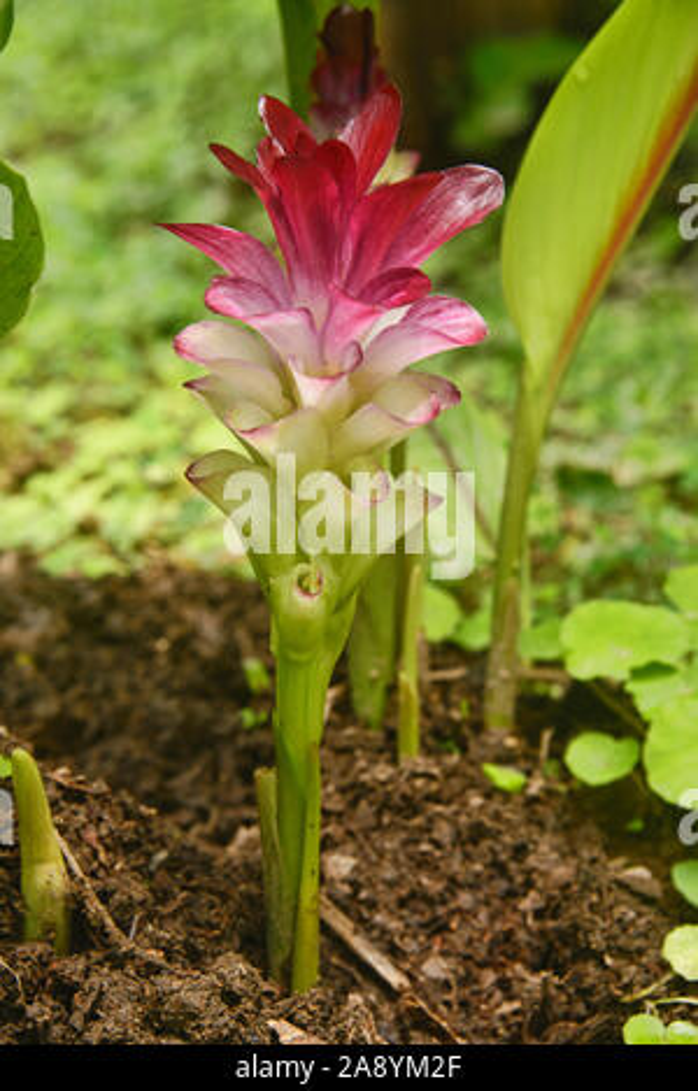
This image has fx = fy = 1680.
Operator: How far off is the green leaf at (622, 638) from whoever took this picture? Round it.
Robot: Roughly 54cm.
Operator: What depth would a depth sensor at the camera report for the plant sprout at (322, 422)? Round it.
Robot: Roughly 40cm.
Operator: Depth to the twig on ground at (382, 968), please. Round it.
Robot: Roughly 48cm.
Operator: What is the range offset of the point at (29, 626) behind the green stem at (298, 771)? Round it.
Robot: Roughly 21cm.
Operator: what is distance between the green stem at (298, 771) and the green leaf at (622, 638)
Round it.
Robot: Roughly 15cm.
